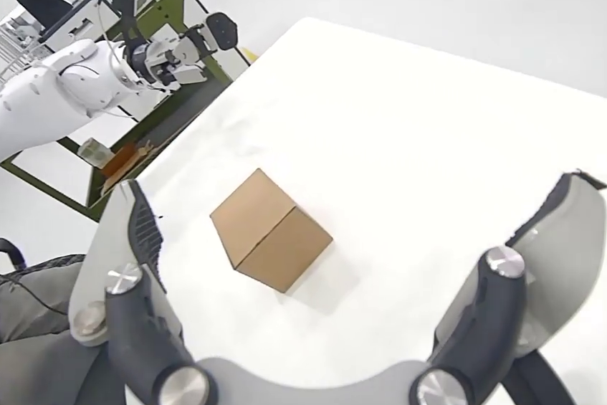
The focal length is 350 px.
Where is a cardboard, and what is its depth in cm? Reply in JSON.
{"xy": [270, 240], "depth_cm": 33.2}
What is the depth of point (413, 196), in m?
0.36
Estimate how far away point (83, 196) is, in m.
2.22
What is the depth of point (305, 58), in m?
0.65
